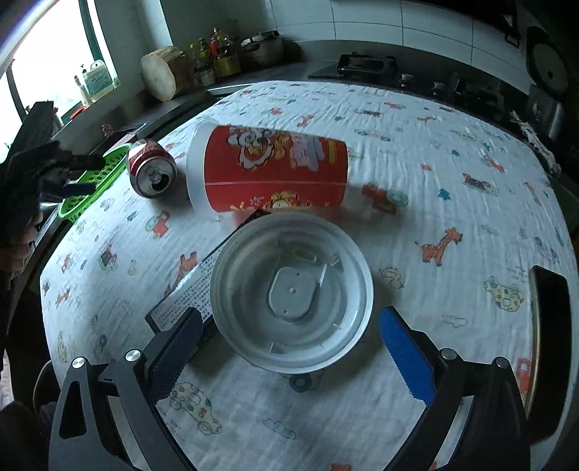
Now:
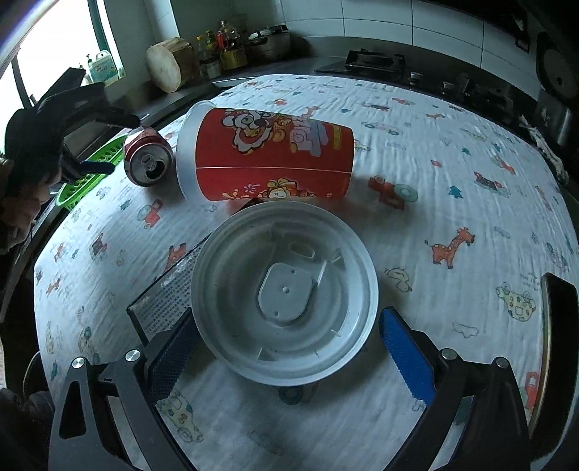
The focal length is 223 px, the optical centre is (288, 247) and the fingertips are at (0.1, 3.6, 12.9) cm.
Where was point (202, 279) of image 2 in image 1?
[218, 286]
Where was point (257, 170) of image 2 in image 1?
[261, 185]
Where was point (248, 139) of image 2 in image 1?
[252, 157]
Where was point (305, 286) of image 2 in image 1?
[309, 286]
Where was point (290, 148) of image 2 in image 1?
[290, 164]
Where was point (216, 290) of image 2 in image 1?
[231, 294]
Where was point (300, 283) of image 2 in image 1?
[305, 284]
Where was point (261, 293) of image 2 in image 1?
[271, 294]
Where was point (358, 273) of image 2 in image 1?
[354, 274]
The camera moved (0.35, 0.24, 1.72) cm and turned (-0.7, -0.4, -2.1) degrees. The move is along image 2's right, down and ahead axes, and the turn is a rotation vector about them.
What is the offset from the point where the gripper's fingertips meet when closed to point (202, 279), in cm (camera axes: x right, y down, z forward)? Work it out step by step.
Match in image 1: (218, 286)
Lens distortion: too large to triangulate
Depth ≈ 10.6 cm
Right of the camera ≈ -4.4 cm
Down from the camera ≈ 1.6 cm
From the fingertips = (right, down, depth) − fingertips = (-4.4, 1.6, 10.6) − (0.1, 3.6, 12.9) = (-4.5, -2.0, -2.3) cm
Would closing now pinch that exact spot? no
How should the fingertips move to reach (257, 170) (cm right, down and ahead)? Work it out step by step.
Match in image 1: (261, 185)
Lens distortion: too large to triangulate
Depth ≈ 13.6 cm
Right of the camera ≈ -2.0 cm
Down from the camera ≈ -4.9 cm
From the fingertips = (right, down, depth) − fingertips = (-2.0, -4.9, 13.6) − (0.1, 3.6, 12.9) = (-2.1, -8.5, 0.7) cm
Would closing now pinch that exact spot? no
